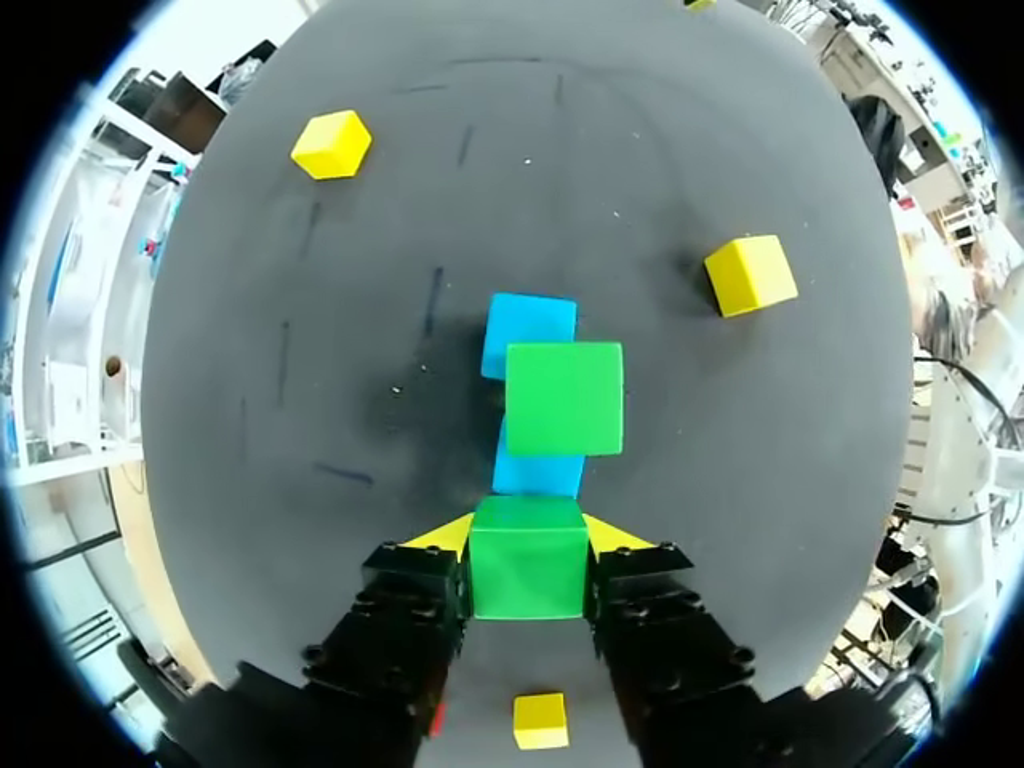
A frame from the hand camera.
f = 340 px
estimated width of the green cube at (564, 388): 3 cm
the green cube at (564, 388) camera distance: 8 cm
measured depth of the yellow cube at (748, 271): 11 cm
